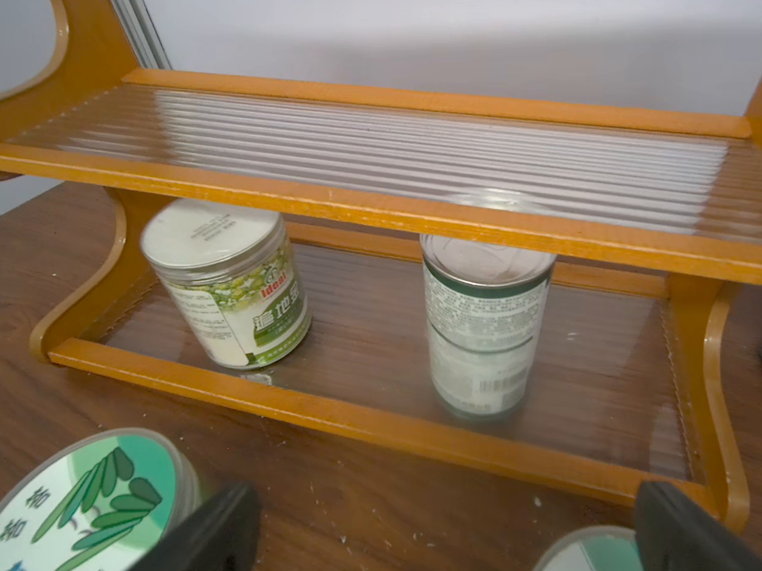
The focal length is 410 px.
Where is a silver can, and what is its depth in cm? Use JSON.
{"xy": [485, 282], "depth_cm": 20.5}
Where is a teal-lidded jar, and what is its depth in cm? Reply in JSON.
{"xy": [109, 495], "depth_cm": 18.6}
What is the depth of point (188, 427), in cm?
29.7
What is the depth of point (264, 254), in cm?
26.5
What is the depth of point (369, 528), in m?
0.256
